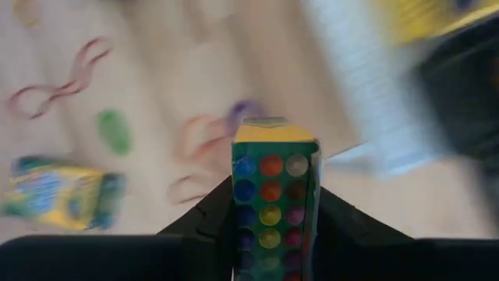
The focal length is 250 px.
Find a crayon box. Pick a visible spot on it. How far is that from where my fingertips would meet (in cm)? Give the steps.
Where the fingertips would meet: at (271, 184), depth ≈ 10.9 cm
Crayon box: at (271, 204), depth ≈ 8.1 cm
Ahead = object depth - fingertip depth = 8.1 - 10.9 = -2.8 cm
Right of the fingertips ≈ -0.3 cm
Down from the fingertips ≈ 0.2 cm
Distance = √(ahead² + right² + down²) = √((-2.8)² + (-0.3)² + 0.2²) = 2.8 cm
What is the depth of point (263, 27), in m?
0.362
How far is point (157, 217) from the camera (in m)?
0.334
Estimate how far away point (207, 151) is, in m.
0.345
